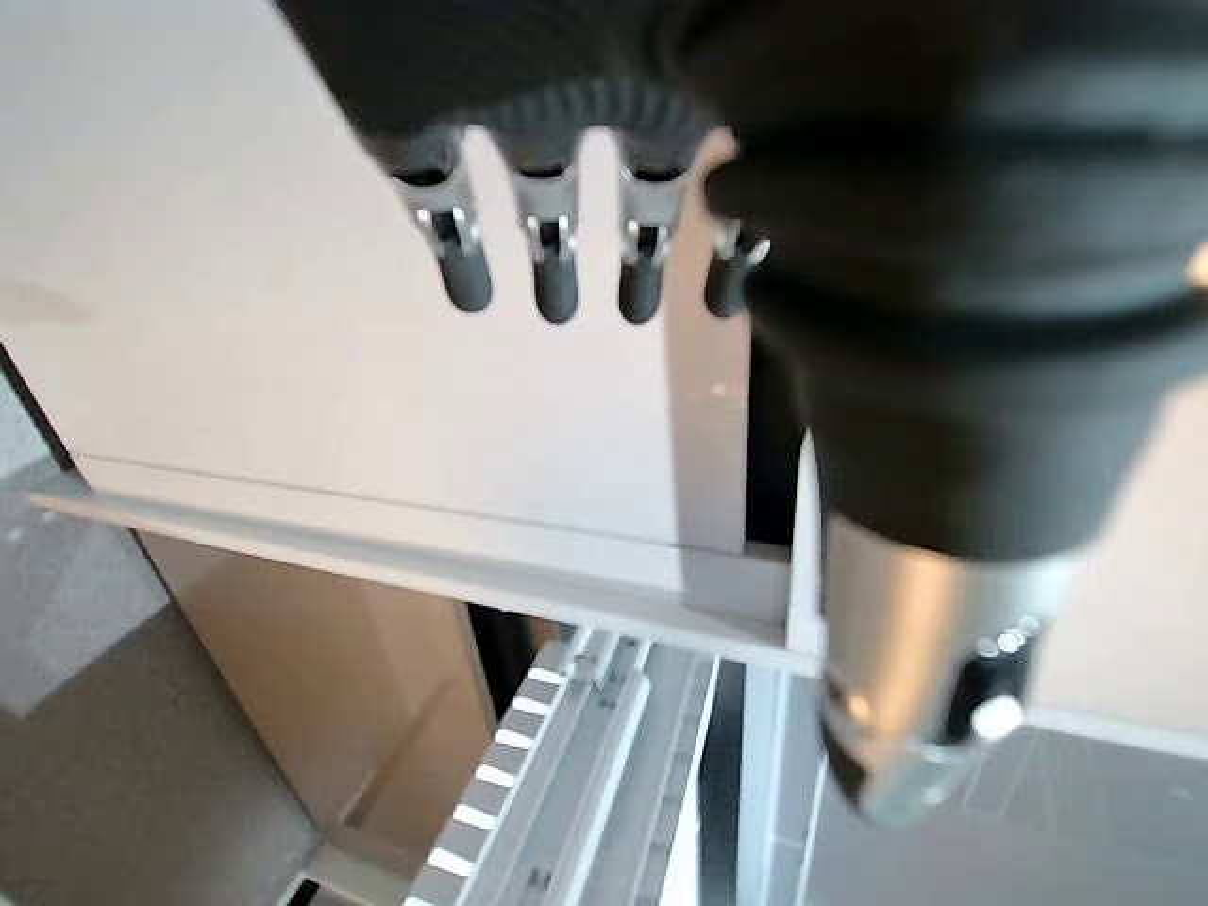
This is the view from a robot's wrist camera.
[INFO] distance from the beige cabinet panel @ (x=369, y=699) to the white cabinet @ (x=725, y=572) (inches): 24
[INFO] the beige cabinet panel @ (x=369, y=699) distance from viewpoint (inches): 32
